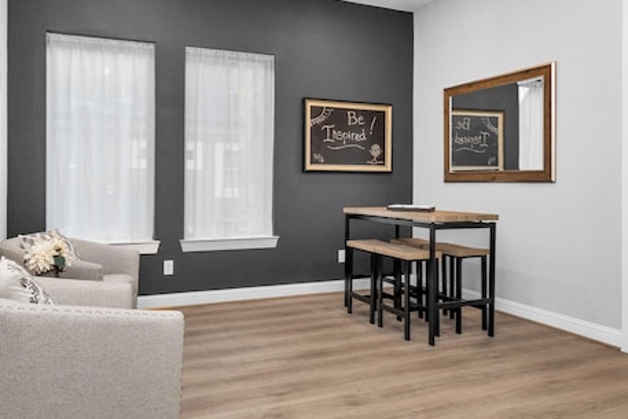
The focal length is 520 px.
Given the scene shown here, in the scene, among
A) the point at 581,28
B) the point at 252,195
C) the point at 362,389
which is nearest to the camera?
the point at 362,389

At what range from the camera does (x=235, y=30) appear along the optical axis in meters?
4.56

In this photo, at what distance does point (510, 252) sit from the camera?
14.3 feet

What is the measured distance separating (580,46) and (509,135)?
828mm

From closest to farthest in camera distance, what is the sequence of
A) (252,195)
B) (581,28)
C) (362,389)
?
(362,389) → (581,28) → (252,195)

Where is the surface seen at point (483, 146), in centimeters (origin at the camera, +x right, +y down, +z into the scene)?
(144, -54, 457)

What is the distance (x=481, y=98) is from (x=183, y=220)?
2758 millimetres

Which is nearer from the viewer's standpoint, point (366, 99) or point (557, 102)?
point (557, 102)

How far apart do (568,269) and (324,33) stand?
2933 mm

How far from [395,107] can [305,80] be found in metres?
1.01

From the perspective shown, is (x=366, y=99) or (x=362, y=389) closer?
(x=362, y=389)

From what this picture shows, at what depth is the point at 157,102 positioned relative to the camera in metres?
4.26

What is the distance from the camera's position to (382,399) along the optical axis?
261cm

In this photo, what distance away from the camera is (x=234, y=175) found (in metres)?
4.60

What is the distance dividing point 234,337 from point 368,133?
2.53m

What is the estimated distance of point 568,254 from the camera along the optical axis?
153 inches

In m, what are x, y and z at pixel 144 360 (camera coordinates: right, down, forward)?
(-0.56, 0.50, 1.69)

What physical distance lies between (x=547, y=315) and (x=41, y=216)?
3920mm

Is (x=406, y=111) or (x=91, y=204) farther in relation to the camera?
(x=406, y=111)

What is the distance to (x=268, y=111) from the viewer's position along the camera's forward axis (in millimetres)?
4742

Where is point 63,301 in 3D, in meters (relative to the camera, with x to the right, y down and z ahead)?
(-1.17, 0.43, 2.37)

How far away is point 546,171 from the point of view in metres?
4.01

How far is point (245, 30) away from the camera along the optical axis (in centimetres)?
460
